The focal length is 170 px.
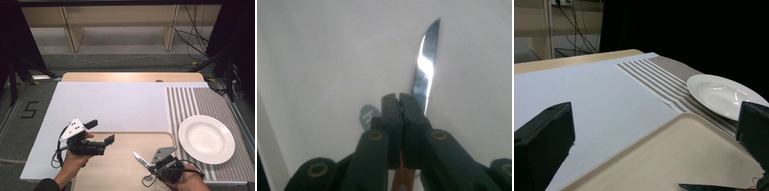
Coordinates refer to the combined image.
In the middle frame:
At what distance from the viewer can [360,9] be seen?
17.5 centimetres

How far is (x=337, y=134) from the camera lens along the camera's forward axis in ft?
0.48

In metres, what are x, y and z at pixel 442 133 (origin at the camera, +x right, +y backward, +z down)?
(0.024, -0.072, 0.016)

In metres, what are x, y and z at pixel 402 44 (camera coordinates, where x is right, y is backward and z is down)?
(0.017, -0.163, -0.048)

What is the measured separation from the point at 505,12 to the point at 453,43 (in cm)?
6.2

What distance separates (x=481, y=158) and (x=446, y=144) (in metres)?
0.09

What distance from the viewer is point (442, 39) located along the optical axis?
0.16 metres

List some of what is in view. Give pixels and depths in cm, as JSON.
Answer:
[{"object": "serrated steel blade", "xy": [424, 63], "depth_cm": 15.6}]

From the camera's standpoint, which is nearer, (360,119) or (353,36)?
(360,119)

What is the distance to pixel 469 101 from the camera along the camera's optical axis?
5.74 inches

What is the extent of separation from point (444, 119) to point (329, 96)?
0.327 ft

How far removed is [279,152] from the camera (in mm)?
142

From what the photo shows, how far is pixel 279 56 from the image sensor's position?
0.545 ft

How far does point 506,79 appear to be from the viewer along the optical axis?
150 millimetres

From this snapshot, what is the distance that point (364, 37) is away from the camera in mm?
167

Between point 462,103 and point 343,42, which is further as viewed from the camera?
point 343,42

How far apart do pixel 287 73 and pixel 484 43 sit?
0.610ft

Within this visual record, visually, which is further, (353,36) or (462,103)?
(353,36)
